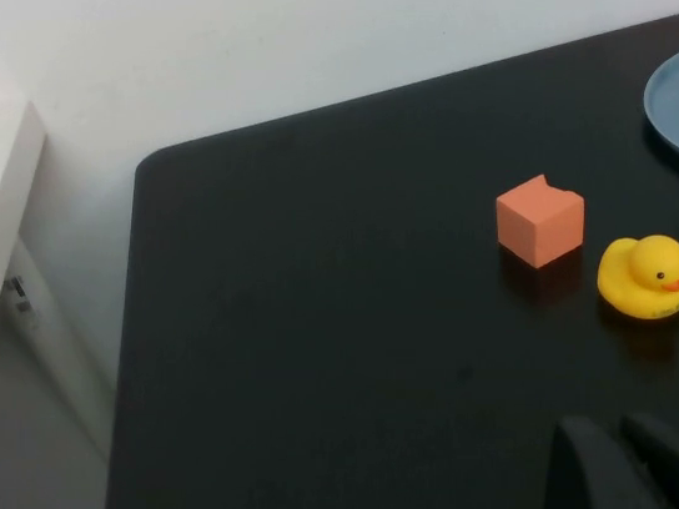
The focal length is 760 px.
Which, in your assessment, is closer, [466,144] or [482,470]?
[482,470]

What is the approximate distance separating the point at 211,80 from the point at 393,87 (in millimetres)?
165

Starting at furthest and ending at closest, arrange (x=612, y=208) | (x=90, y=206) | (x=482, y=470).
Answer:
(x=90, y=206) → (x=612, y=208) → (x=482, y=470)

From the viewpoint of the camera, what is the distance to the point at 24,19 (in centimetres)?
61.5

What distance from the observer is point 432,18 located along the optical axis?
26.45 inches

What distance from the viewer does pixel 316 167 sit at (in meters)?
0.616

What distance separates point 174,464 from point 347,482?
0.323 feet

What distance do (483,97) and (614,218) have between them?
19.4cm

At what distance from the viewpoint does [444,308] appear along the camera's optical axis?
465 mm

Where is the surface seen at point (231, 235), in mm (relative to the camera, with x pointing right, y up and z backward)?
(-81, 15, -568)

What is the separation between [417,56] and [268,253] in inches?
10.31

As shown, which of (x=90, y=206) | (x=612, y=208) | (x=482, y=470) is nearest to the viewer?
(x=482, y=470)

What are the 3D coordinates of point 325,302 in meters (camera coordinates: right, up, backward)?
(-0.009, -0.031, -0.490)

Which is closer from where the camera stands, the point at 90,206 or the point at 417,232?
the point at 417,232

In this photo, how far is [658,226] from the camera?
48.7cm

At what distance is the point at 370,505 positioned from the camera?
370mm

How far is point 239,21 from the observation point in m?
0.645

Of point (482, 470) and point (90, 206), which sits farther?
point (90, 206)

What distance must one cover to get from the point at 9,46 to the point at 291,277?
0.322 m

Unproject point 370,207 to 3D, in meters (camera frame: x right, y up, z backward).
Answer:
(0.023, 0.035, -0.560)

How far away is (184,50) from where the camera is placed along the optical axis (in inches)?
25.68

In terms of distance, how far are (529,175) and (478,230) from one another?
70 mm

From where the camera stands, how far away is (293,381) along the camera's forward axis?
1.449 ft
